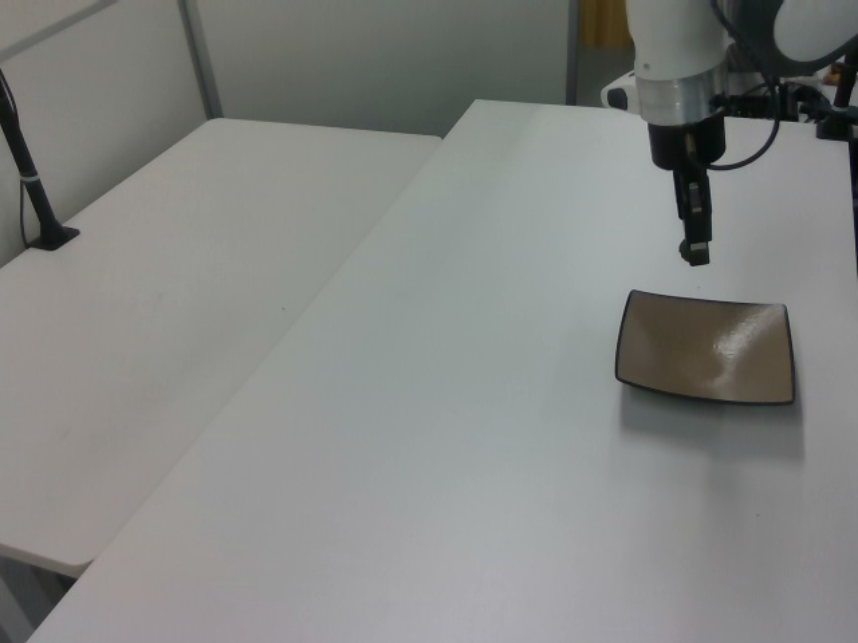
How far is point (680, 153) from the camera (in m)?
0.834
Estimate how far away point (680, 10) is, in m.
0.743
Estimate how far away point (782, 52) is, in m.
0.680
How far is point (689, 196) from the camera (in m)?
0.851
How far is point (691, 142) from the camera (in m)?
0.825
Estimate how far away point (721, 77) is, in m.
0.794
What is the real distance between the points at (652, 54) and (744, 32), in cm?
10.6
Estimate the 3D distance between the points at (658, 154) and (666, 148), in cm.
1.5
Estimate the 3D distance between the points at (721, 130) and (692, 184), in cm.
6.0
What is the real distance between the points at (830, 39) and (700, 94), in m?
0.137
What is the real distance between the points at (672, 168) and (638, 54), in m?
0.123
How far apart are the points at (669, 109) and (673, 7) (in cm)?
9.9
